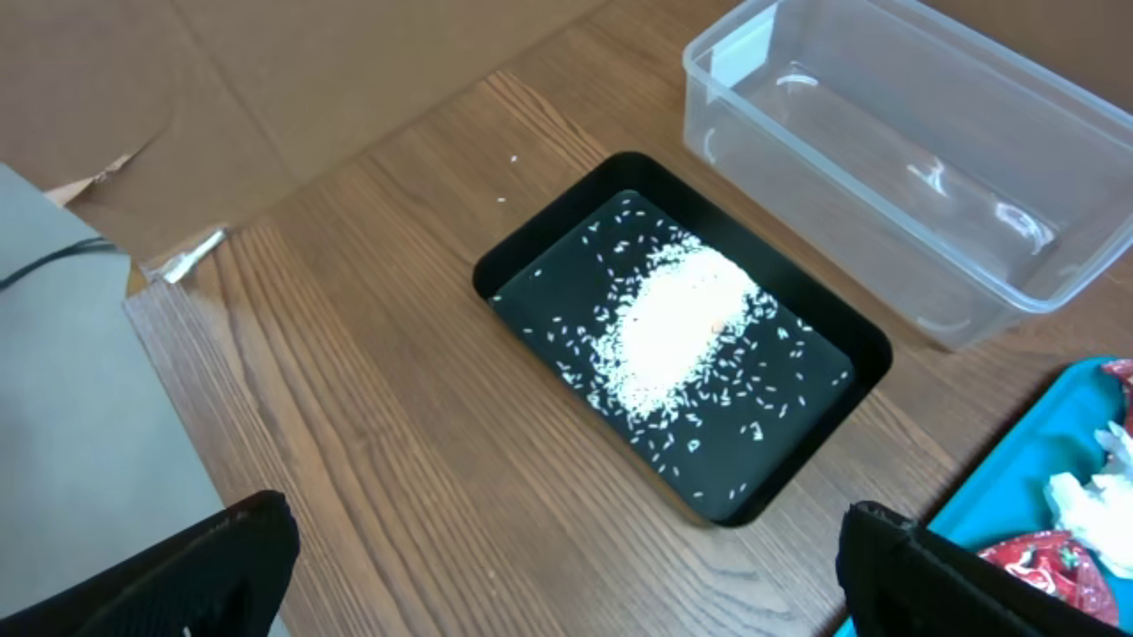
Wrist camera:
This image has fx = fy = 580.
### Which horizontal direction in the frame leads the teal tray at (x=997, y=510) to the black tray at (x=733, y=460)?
left

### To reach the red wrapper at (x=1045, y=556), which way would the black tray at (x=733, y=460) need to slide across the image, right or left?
right

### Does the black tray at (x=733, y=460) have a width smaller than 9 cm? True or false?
False

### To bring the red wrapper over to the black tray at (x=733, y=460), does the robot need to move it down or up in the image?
up

